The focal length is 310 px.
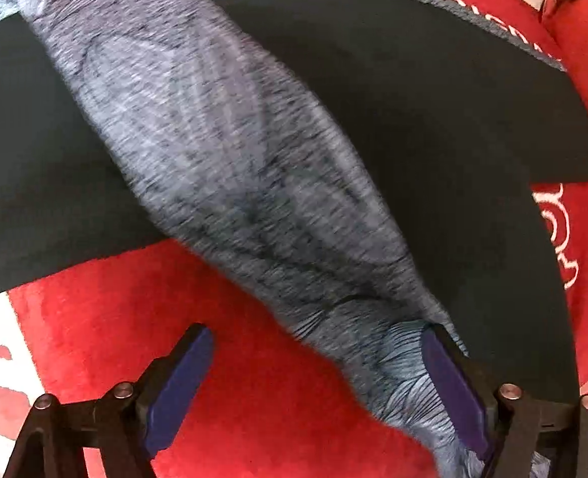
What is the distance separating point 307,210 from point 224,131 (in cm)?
3.8

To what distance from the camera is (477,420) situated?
5.8 cm

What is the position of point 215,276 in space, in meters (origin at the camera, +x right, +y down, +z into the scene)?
(-0.031, 0.015, 0.119)

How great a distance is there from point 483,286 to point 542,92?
0.198 metres

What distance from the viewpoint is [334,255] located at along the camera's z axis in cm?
11.0

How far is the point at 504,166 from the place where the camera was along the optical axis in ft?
0.506

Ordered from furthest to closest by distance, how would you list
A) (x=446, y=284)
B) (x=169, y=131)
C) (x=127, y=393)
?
(x=446, y=284) → (x=169, y=131) → (x=127, y=393)

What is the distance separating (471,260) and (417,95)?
9.3 centimetres

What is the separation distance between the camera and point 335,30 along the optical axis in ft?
0.453

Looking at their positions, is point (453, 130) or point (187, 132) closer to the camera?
point (187, 132)

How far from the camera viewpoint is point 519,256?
0.146 m

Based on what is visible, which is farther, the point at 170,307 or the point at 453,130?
the point at 453,130

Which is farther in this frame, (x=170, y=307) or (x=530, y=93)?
(x=530, y=93)

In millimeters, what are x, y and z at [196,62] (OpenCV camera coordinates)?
(-34, -59, 88)

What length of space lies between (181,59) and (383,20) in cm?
12.9

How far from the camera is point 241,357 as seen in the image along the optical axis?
11.7 cm

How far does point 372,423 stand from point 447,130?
157 mm

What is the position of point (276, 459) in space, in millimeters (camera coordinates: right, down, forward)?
(-10, 100, 116)

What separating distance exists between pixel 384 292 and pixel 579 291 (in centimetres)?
21.3

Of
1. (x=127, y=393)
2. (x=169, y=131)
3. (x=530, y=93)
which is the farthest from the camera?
(x=530, y=93)

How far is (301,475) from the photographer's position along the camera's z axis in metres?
0.118

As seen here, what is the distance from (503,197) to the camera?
149 mm

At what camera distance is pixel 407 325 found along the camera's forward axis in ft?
0.379
